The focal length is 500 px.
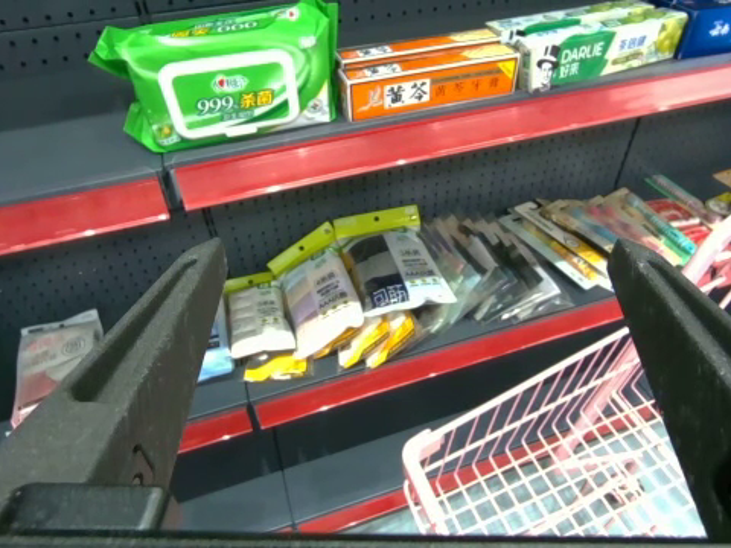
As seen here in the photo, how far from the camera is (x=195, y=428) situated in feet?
2.401

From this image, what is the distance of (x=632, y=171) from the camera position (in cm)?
108.7

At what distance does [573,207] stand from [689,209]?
0.830 ft

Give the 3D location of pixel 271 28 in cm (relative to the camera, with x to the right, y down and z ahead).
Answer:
(-8.1, -21.2, 43.7)

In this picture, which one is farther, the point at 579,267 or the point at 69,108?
the point at 579,267

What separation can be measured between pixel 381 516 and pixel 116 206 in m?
0.819

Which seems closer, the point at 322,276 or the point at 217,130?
the point at 217,130

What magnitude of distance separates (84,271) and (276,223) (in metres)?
0.321

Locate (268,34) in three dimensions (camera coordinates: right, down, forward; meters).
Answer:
(-0.084, -0.205, 0.436)

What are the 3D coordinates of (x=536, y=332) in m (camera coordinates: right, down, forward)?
(0.282, 0.098, 0.841)

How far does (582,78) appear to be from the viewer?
56.5 centimetres

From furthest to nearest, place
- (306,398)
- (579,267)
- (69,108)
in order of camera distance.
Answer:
(579,267)
(306,398)
(69,108)

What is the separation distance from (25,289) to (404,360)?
620 mm

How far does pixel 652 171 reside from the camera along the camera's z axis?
1.106 meters

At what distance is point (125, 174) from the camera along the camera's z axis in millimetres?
458

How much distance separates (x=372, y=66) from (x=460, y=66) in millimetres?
88

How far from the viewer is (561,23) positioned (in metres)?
0.565

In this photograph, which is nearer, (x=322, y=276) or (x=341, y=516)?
(x=322, y=276)

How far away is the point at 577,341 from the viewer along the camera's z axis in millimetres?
1027

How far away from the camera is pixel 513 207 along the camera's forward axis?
103.0 centimetres

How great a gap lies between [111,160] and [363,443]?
81.1 cm

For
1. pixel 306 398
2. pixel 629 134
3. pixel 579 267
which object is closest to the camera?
pixel 306 398

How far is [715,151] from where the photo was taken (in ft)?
3.696
